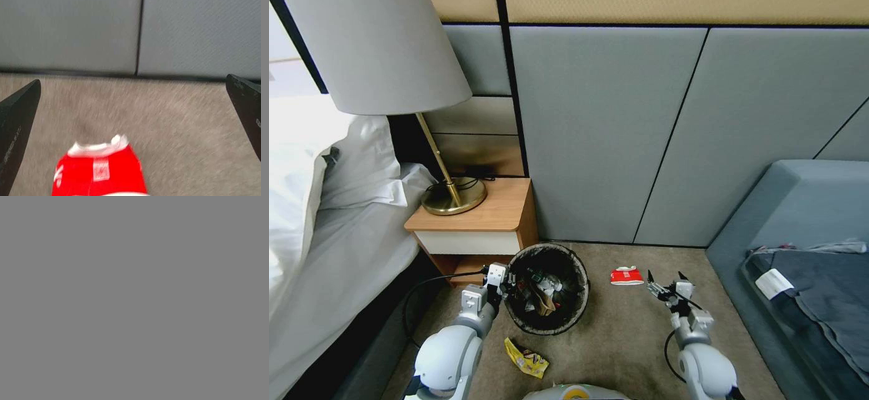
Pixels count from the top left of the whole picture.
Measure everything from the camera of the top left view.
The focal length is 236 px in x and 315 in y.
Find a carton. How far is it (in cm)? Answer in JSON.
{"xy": [98, 181], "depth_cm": 39.8}
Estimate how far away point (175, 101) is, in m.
0.558
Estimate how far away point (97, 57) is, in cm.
58.4
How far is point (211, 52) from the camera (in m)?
0.570
